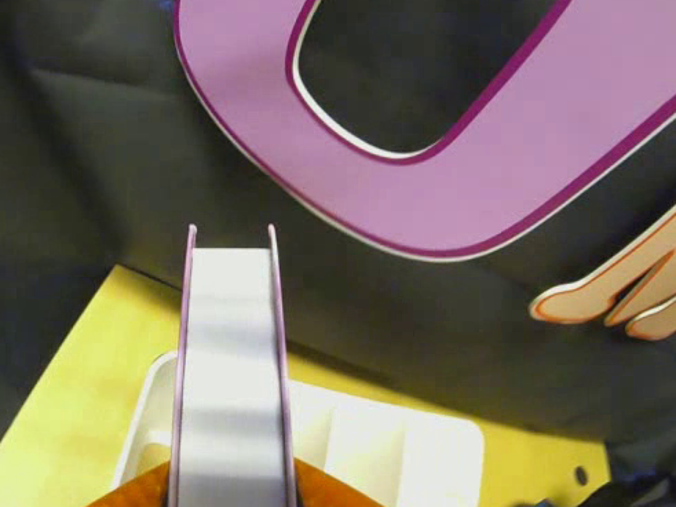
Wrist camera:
**Question:** I need to know: is the book seen at (229, 431) nearer the camera than the yellow table seen at (72, 418) is?
**Answer:** Yes.

**Question:** I need to know: is the white bookshelf seen at (402, 452) nearer the camera than the spot at (456, 394) is?
**Answer:** Yes.

**Question:** I need to know: is the spot at (24, 214) nearer the camera than the spot at (515, 88) is?
**Answer:** No.

**Question:** I need to know: is the spot at (207, 132) nearer the camera than the spot at (302, 401) is?
**Answer:** Yes.

